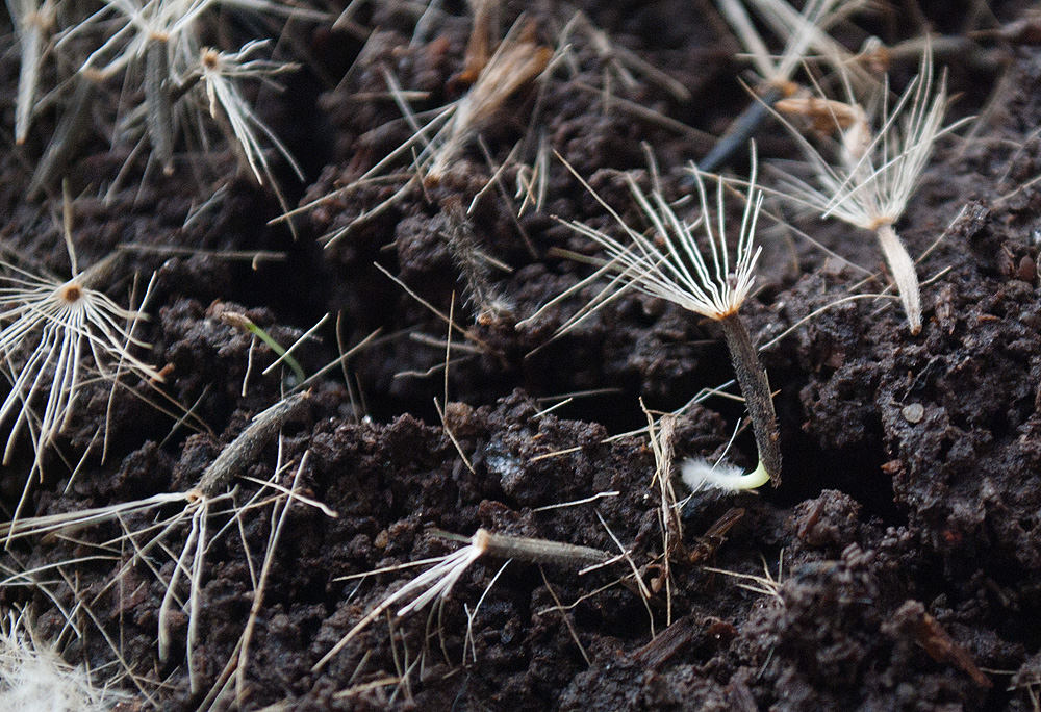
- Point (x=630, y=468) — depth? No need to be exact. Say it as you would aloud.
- four centimetres
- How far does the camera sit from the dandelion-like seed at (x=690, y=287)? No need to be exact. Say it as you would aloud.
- four centimetres
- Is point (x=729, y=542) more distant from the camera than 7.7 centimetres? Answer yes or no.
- no
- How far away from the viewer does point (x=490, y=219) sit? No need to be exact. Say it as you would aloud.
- five centimetres
